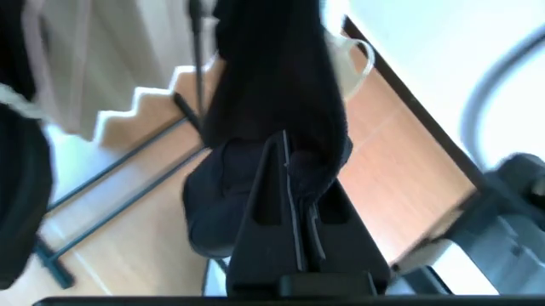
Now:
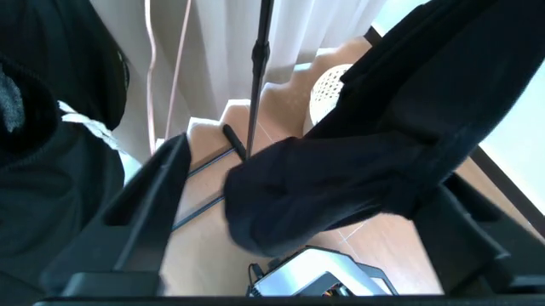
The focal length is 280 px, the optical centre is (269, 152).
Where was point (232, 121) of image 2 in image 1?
[183, 89]
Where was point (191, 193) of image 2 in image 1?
[144, 166]
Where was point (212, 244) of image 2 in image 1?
[171, 216]
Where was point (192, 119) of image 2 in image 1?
[138, 89]
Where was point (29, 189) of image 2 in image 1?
out of view
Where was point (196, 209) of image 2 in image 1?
[151, 182]
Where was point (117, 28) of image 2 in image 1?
out of view
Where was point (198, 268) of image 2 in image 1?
[159, 241]
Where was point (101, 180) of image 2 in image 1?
[21, 153]
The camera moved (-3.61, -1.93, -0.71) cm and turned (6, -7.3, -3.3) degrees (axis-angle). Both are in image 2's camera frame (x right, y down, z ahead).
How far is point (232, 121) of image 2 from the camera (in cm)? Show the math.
Match in image 1: (183, 89)
Lens distortion: small
Corrected for the turn = (183, 89) rotated by (-6, 7.3, 3.3) degrees = (225, 117)
Shift in x = 225 - 232 = -7 px, too small to triangulate
Depth by eye ~ 135.0 cm
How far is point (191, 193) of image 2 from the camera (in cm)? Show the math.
Match in image 1: (144, 166)
Lens distortion: small
Corrected for the turn = (144, 166) rotated by (-6, 7.3, 3.3) degrees = (182, 188)
Shift in x = 182 - 191 = -9 px, too small to triangulate
Depth by eye ~ 122.9 cm
